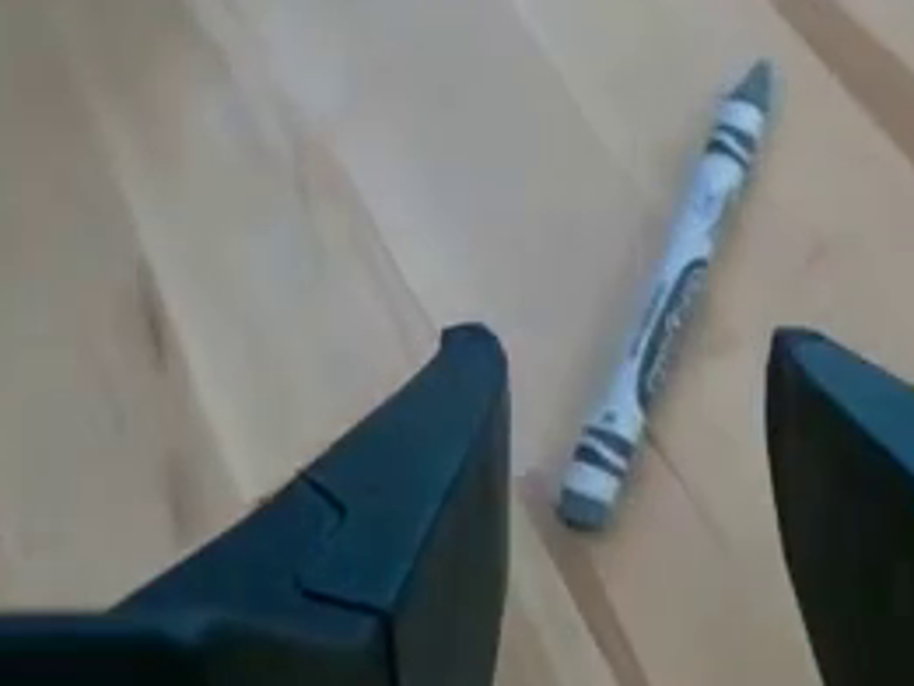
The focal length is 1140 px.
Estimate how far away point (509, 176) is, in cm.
22.2
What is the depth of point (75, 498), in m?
0.21
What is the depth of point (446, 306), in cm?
21.2
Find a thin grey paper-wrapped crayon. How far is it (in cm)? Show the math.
Location: (670, 295)
Edge pixels: (575, 525), (763, 61)
Span in the image = √((763 - 575)² + (525 - 61)²) = 501 px
True span ≈ 9.3 cm
Distance = focal length · true span / span in the image = 1140 · 9.3 / 501 = 21.2 cm
